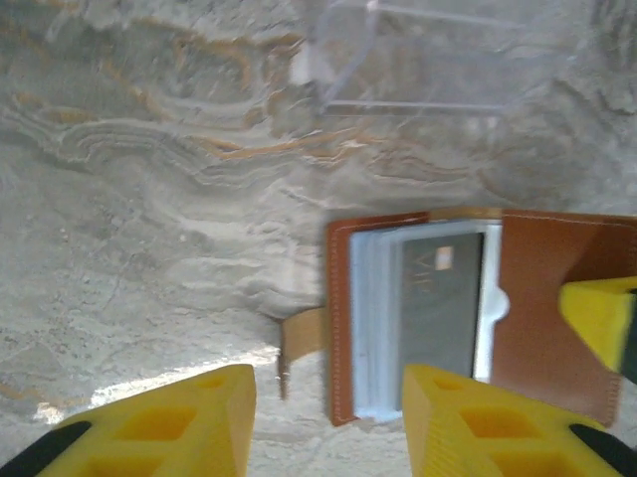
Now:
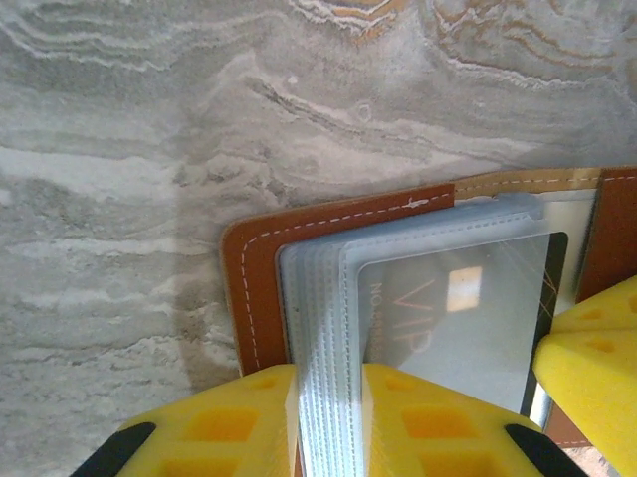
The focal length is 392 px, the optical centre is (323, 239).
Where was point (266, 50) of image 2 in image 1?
[289, 176]
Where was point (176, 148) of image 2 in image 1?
[250, 218]
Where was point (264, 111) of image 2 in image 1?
[287, 202]
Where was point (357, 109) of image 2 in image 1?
[330, 200]
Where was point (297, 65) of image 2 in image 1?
[302, 182]
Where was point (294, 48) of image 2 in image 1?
[300, 175]
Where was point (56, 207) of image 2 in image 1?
[200, 243]
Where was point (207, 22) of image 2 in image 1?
[265, 167]
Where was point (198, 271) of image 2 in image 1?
[255, 276]
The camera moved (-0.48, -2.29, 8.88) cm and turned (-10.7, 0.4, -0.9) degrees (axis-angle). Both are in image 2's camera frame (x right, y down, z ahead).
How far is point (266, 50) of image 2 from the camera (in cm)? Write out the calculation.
Match in image 1: (289, 176)
Lens distortion: small
Without the rotation = (289, 176) rotated by (10.7, -0.4, 0.9) degrees = (286, 97)
Parallax in y = 97 - 50 = 47 px
Pixels from centre = 97 - 239 = -142 px
Depth = (focal length · move down - pixels from centre · move ahead) / parallax = (392 · (-2.29) - (-142) · 8.88) / 47 = (-897.68 - (-1260.96)) / 47 = 363.28 / 47 = 7.7 cm
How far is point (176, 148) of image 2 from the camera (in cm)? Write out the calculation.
Match in image 1: (250, 218)
Lens distortion: small
Without the rotation = (250, 218) rotated by (10.7, -0.4, 0.9) degrees = (246, 142)
Parallax in x = 246 - 176 = 70 px
Pixels from centre = 246 - 323 = -77 px
Depth = (focal length · move right - pixels from centre · move ahead) / parallax = (392 · (-0.48) - (-77) · 8.88) / 70 = (-188.16 - (-683.76)) / 70 = 495.6 / 70 = 7.1 cm
